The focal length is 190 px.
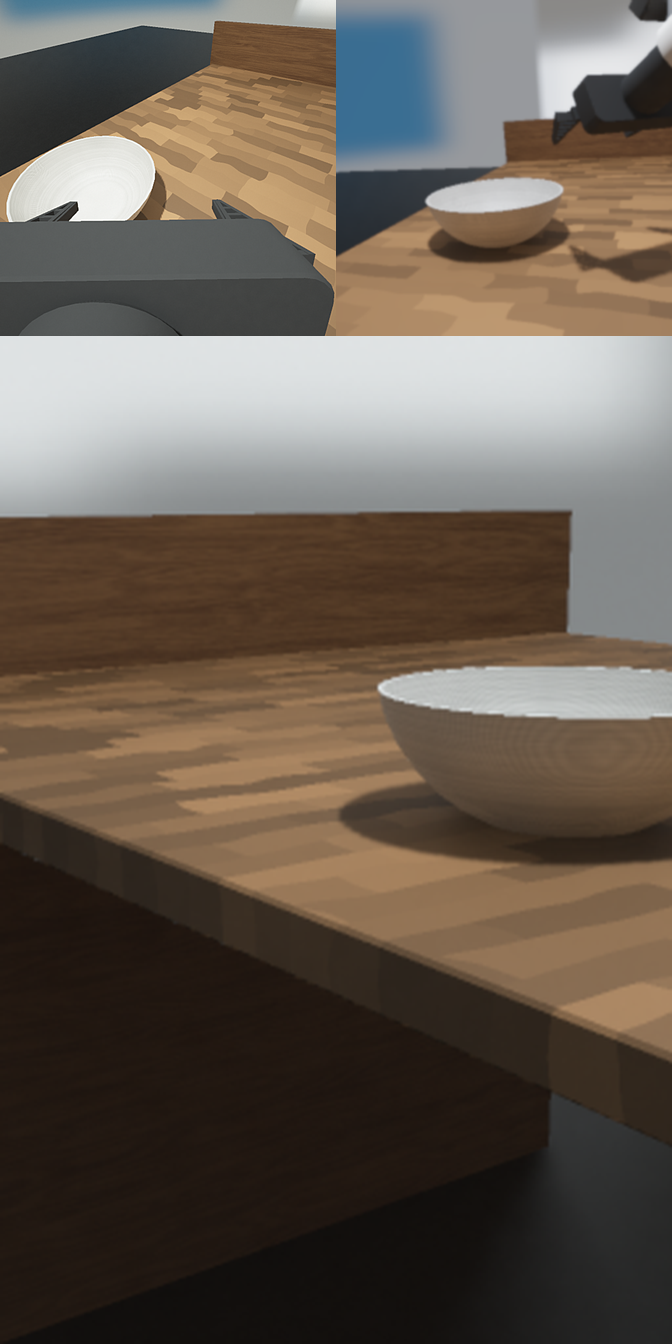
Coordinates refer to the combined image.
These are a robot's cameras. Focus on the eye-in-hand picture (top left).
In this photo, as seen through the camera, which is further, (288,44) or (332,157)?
(288,44)

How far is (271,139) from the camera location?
41.9 cm

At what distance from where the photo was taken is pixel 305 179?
1.108ft

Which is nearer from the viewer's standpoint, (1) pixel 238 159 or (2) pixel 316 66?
(1) pixel 238 159

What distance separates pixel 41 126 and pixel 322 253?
2.056 m

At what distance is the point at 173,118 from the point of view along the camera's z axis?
19.61 inches

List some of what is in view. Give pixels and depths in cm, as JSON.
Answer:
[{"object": "bowl", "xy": [85, 180], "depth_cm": 34.2}]

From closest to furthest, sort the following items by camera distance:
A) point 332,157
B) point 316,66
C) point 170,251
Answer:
point 170,251 → point 332,157 → point 316,66

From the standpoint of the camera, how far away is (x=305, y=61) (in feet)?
1.979

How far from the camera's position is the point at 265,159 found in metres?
0.377

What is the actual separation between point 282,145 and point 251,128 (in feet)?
0.264

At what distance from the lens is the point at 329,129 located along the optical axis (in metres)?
0.439

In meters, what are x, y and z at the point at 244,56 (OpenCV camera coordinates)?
(0.281, -0.406, 0.703)

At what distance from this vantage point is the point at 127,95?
2142 millimetres

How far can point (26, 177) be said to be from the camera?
0.918 ft

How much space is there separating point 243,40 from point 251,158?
53.0 cm

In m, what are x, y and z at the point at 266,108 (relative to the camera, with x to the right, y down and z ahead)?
(0.264, -0.158, 0.516)

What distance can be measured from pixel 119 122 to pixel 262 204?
37.7 cm
